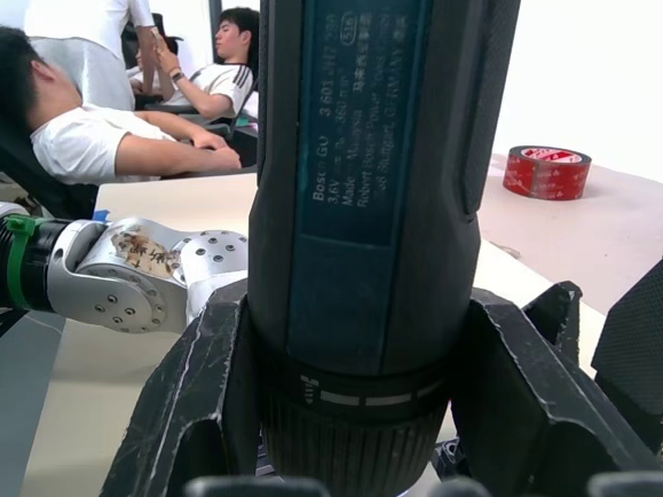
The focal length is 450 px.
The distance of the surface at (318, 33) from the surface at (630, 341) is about 6.3in.
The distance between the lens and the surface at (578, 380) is 2.4in.
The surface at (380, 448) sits 3.0in from the camera.
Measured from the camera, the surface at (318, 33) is 2.2in away.
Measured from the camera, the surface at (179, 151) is 40.1in away.
